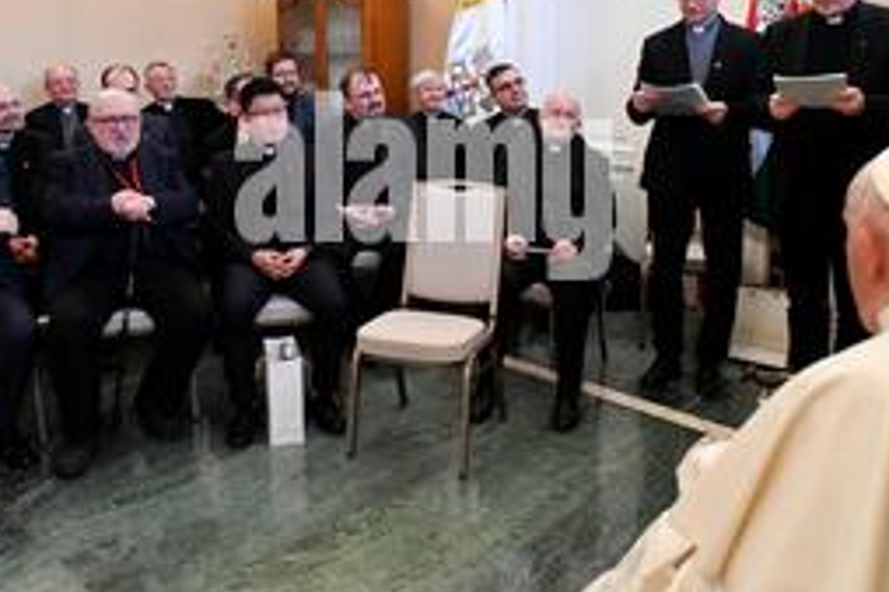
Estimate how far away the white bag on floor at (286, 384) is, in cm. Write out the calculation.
Edge pixels: (282, 336), (288, 446)
Physical size ≈ 37.4 cm
Apparent size = √((288 - 282)² + (446 - 336)²) = 110 px
Focal length ≈ 930 px
Depth = focal length × physical size / apparent size = 930 × 37.4 / 110 = 316.2 cm
